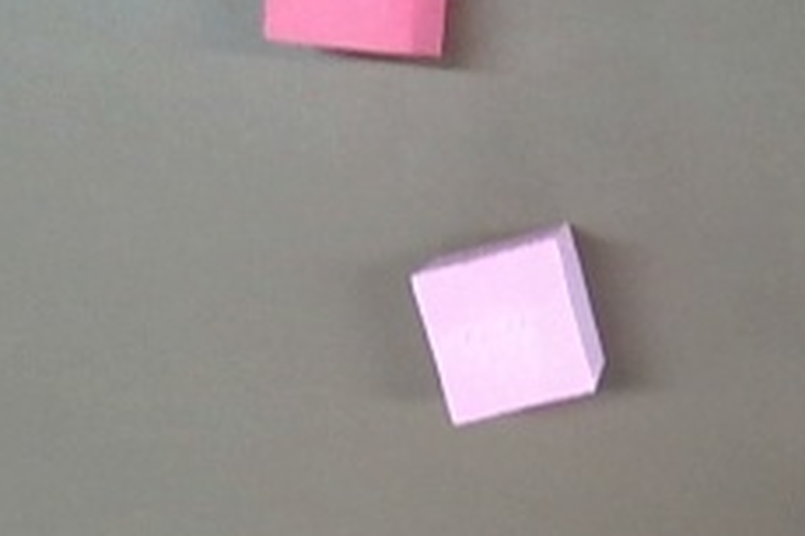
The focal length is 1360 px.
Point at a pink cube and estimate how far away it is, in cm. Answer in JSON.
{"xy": [502, 306], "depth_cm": 53.6}
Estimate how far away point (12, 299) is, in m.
0.617
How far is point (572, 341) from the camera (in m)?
0.536
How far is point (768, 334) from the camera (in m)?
0.589
